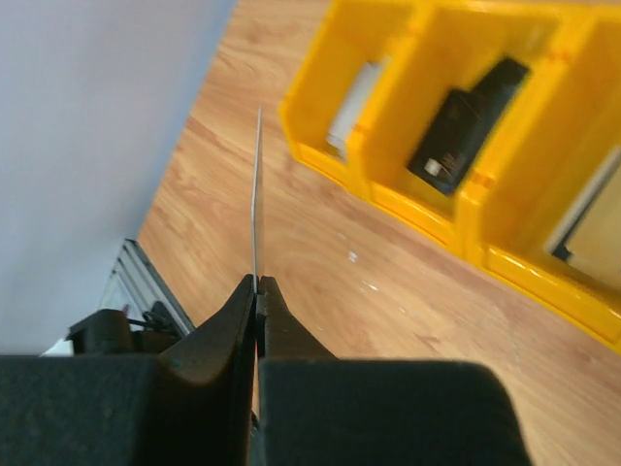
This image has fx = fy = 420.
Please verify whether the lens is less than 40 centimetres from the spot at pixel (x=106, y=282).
no

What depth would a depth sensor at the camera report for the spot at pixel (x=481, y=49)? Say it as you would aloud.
thirty-eight centimetres

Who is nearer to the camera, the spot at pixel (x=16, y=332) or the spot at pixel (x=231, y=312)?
the spot at pixel (x=231, y=312)

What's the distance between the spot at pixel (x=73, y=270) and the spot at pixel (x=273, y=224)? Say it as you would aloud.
fifty centimetres

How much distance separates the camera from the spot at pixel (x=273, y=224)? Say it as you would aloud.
fifty-four centimetres

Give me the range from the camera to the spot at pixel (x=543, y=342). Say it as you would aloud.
thirty-two centimetres

